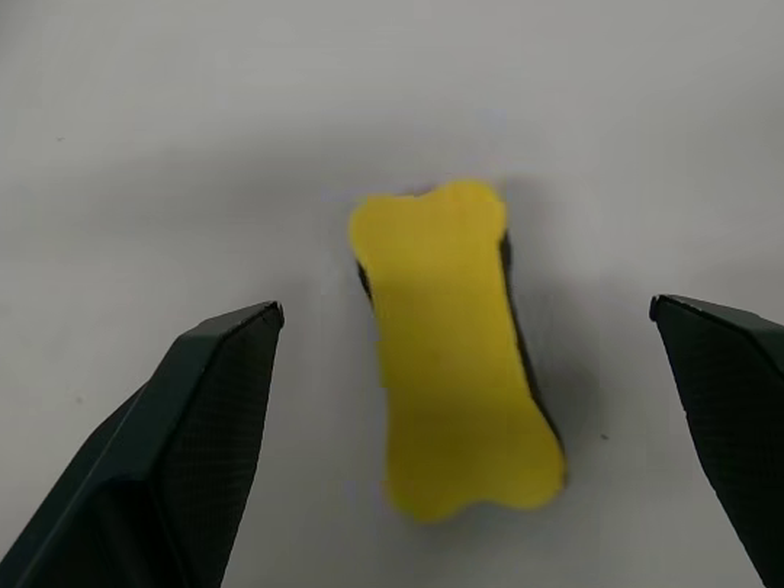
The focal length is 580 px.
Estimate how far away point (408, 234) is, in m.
0.12
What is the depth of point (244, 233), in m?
0.14
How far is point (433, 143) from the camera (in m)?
0.14
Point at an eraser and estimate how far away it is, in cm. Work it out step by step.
Location: (453, 353)
Edge pixels: (435, 189), (480, 503)
Apparent size = sqrt((480 - 435)^2 + (503 - 189)^2) = 317 px
Actual size: about 6.1 cm
Distance from the camera = focal length * actual size / apparent size = 580 * 6.1 / 317 = 11.2 cm
